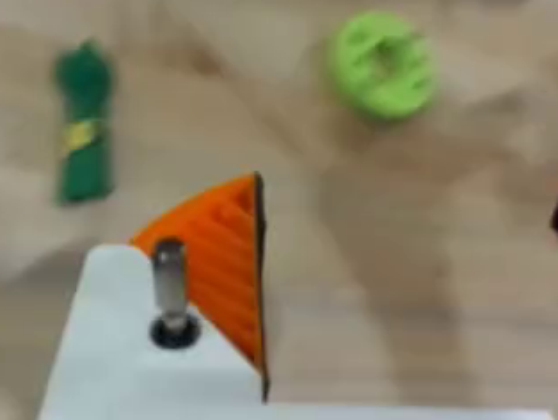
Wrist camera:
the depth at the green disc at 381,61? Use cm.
52.5
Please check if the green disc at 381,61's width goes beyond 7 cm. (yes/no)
yes
